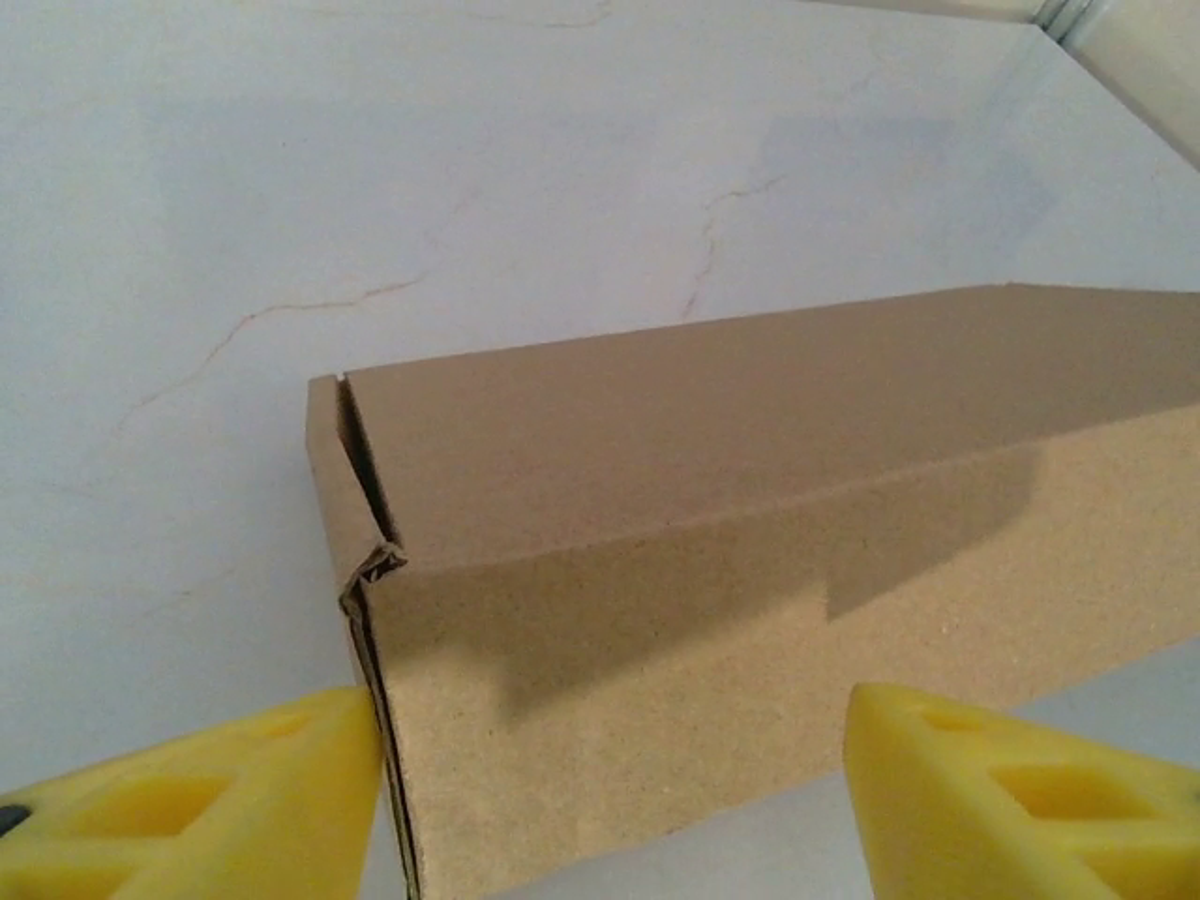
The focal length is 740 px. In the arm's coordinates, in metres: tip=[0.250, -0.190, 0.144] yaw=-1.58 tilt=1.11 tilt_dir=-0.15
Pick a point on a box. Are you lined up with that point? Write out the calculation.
Box: at (750, 544)
Where the gripper would land if it went straight down: (479, 867)
Offset right in the image ≈ 0.017 m
Offset up in the image ≈ 0.022 m
Image right, in the arm's axes = (cos(yaw), sin(yaw)) = (cos(-1.58), sin(-1.58)) = (-0.009, -1.000)
Image up, in the arm's axes = (-sin(yaw), cos(yaw)) = (1.000, -0.009)
Move = offset right × image right + offset up × image up = 0.017 × (-0.009, -1.000) + 0.022 × (1.000, -0.009) = (0.022, -0.017) m
New position = tip + move = (0.250, -0.190) + (0.022, -0.017) = (0.272, -0.207) m
Length of the move = √(0.022² + (-0.017)²) = 0.028 m
Lined up (within 0.02 m)? 0.028 ≥ 0.02, so no
